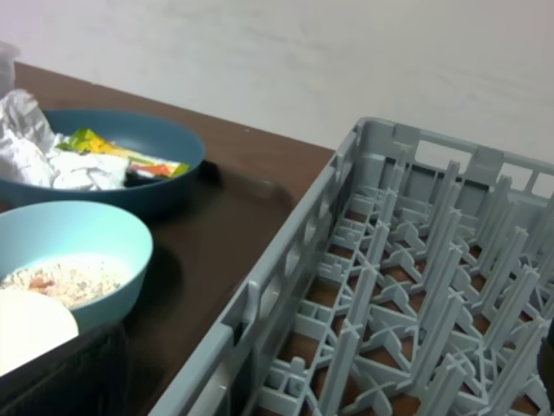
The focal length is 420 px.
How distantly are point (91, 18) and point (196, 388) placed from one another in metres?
0.675

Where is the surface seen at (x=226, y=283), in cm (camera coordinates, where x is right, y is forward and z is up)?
(-4.0, 35.4, -6.2)

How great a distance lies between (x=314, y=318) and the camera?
0.319 m

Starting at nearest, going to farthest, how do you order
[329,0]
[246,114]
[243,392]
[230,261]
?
1. [243,392]
2. [230,261]
3. [329,0]
4. [246,114]

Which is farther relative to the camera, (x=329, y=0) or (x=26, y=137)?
(x=329, y=0)

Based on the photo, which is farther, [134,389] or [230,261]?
[230,261]

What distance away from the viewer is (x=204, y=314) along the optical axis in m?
0.322

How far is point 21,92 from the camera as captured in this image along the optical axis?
0.451m

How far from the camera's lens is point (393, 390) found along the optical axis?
0.268 m

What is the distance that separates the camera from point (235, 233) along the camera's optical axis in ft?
1.366

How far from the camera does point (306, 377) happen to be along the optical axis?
0.879 ft

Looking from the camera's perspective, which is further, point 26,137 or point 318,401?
point 26,137

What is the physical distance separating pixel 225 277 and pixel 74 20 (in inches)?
21.82

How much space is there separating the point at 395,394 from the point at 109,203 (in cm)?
26.8

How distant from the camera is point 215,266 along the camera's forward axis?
14.56 inches

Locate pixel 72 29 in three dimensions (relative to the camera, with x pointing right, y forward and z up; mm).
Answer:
(-320, 698, 283)

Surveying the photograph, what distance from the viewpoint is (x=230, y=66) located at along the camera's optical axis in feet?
2.067

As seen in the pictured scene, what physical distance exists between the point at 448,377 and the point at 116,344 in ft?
0.534

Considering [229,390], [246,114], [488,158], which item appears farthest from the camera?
[246,114]

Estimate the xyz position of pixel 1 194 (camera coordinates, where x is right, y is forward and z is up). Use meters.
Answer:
(-0.221, 0.367, 0.011)

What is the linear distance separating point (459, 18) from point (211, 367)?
0.503 metres

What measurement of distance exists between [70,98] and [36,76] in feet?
0.368

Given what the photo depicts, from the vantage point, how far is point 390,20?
52.2 cm
